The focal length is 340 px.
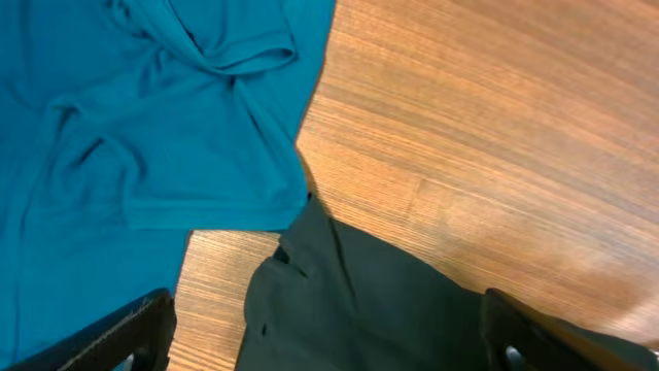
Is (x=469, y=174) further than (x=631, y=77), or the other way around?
(x=631, y=77)

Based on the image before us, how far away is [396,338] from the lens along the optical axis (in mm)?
321

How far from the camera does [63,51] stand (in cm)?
27.9

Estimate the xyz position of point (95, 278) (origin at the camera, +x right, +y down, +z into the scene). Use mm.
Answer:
(-199, 78, 280)

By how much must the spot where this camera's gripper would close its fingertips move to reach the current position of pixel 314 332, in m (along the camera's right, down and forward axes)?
(-0.013, 0.100, 0.209)

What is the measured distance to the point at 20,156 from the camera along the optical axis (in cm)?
27.3

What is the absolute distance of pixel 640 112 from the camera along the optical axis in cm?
36.5

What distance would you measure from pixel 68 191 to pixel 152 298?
0.849 ft

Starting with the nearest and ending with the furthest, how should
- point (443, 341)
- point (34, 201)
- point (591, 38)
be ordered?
1. point (34, 201)
2. point (443, 341)
3. point (591, 38)

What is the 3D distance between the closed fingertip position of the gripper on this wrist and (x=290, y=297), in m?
0.221

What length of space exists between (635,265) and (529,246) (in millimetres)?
128

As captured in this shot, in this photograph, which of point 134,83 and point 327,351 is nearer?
point 134,83

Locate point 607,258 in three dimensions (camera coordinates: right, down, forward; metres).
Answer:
(0.297, 0.077, 0.354)

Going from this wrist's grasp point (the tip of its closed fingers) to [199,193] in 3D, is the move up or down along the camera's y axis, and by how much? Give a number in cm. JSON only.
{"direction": "up", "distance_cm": 2.8}

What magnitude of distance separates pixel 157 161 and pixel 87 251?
0.095 metres

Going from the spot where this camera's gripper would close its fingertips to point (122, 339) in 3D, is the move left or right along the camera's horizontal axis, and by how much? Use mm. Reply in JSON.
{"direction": "left", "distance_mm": 44}

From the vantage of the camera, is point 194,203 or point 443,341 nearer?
point 194,203

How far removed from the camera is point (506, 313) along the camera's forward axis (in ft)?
0.270

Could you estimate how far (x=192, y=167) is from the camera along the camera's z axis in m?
0.292

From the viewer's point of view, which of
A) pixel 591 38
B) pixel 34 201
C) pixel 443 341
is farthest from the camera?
pixel 591 38

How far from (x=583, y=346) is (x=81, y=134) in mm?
340

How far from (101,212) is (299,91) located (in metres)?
0.200

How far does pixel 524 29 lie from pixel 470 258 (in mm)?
248

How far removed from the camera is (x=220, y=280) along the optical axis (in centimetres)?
30.2

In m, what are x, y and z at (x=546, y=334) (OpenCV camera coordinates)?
(0.044, 0.030, 0.068)

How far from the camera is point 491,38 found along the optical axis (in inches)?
13.59

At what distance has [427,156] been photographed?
0.332 m
